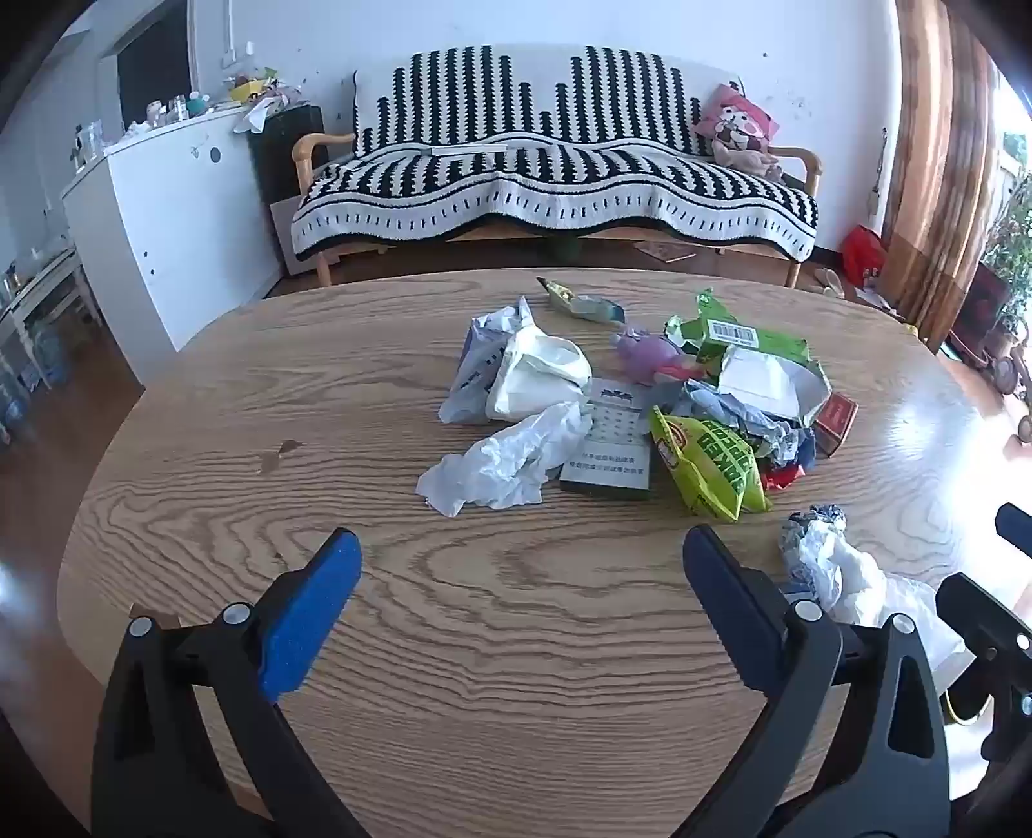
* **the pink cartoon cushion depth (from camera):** 100.9 centimetres.
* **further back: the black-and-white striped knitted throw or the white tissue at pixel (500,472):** The black-and-white striped knitted throw.
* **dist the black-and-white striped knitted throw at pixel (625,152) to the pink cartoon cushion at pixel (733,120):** 56.2 centimetres.
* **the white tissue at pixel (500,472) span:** 10.4 centimetres.
